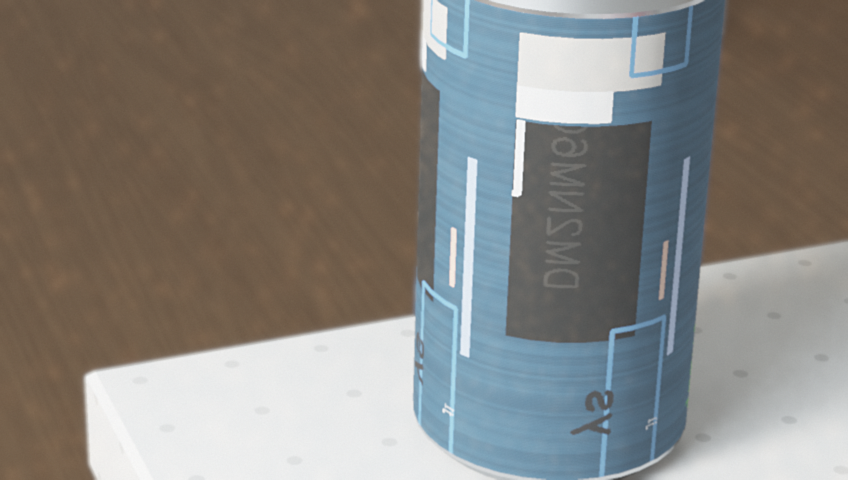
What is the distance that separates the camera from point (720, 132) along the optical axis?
259.5 centimetres

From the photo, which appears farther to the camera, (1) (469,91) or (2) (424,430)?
(2) (424,430)

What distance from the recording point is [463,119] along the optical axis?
0.467 meters

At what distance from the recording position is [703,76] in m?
0.467

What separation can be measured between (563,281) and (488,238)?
1.9 centimetres

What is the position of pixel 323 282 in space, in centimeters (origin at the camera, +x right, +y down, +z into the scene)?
(-10.3, 4.3, 222.9)

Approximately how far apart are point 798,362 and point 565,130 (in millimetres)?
132

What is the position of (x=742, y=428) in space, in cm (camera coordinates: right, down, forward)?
(7.7, 4.6, 52.8)

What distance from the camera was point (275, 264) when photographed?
2.261m

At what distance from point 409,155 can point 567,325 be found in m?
2.039

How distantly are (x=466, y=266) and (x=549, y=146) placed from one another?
1.48 inches

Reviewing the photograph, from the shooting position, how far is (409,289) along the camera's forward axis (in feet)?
7.283

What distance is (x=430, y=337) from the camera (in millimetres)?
500

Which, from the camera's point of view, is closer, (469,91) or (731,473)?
(469,91)

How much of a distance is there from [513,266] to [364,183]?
197.1cm

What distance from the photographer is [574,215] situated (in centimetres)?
46.6

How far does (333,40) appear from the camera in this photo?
9.278 ft

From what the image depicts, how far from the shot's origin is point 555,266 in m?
0.472

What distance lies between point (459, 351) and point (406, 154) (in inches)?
79.83

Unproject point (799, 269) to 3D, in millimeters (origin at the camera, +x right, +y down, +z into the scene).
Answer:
(104, 8, 604)
